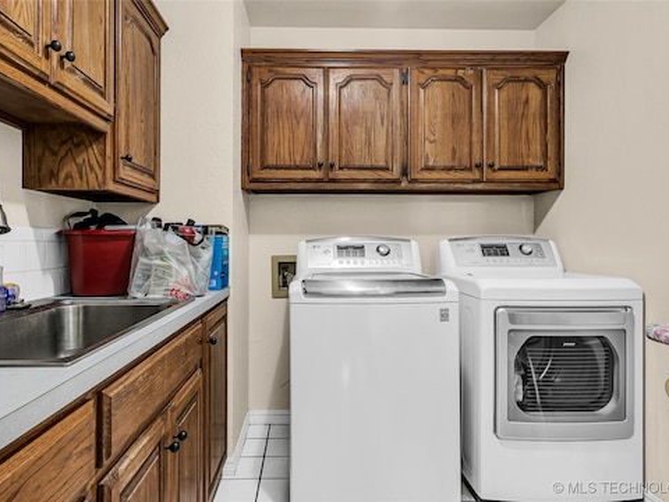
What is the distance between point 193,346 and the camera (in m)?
1.50

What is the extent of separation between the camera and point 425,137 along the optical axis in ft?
8.12

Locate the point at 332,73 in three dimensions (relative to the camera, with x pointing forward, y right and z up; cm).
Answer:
(244, -1, 93)

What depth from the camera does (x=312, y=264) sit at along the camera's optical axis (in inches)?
95.6

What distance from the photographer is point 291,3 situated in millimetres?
2430

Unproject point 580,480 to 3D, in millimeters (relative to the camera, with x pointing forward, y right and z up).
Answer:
(1879, 970, -905)

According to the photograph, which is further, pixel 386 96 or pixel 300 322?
pixel 386 96

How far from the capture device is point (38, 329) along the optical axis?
55.2 inches

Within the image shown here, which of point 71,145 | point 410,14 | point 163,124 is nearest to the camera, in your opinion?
point 71,145

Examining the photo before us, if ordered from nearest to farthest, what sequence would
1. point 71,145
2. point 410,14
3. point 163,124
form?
point 71,145 → point 163,124 → point 410,14

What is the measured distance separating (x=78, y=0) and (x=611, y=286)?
6.99 feet

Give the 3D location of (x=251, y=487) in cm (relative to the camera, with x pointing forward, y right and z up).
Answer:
(200, -36, -102)

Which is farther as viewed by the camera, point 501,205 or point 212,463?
point 501,205

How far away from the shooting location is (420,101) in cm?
246

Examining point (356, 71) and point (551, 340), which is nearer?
point (551, 340)

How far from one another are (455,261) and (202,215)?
50.6 inches

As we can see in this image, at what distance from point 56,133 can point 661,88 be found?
2.29 metres

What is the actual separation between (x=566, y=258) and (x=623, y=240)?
0.44m

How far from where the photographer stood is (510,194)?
2770mm

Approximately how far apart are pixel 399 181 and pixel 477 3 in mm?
1013

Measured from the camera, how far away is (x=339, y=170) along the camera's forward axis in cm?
245

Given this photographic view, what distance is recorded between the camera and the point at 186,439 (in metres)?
1.39

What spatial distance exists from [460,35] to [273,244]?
1.64 metres
